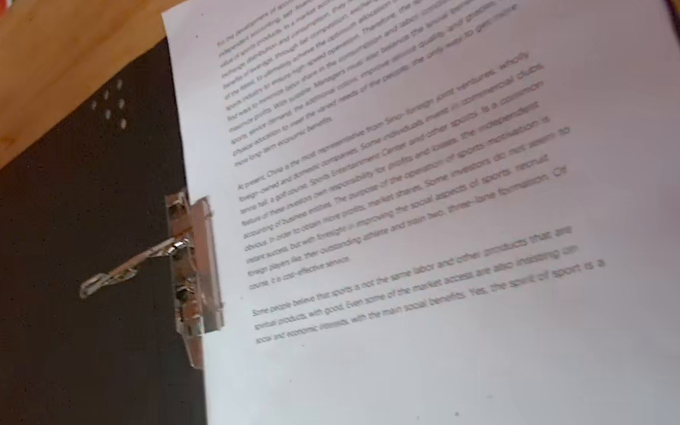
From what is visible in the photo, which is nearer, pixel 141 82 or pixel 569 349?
pixel 569 349

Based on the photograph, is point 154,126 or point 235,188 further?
point 154,126

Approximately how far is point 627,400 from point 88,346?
0.28 meters

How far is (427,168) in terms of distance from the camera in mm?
226

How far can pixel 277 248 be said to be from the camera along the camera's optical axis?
250mm

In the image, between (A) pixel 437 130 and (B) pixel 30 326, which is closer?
(A) pixel 437 130

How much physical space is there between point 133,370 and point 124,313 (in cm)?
3.4

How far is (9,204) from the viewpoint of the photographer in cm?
38.6

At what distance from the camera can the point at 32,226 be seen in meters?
0.36

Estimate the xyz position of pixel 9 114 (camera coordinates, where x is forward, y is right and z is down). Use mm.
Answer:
(415, -297, -84)

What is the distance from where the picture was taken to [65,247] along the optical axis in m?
0.34

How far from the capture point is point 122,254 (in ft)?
1.00

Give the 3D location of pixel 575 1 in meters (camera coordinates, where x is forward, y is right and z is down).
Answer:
(0.215, 0.081, -0.070)

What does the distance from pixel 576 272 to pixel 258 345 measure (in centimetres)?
13.4

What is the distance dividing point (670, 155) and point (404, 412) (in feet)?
0.39

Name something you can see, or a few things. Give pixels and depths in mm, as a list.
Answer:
- metal clip (186, 268): 274 mm
- files (462, 370): 202 mm

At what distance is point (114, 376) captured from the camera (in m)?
0.29

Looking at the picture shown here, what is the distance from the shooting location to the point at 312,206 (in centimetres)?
24.6
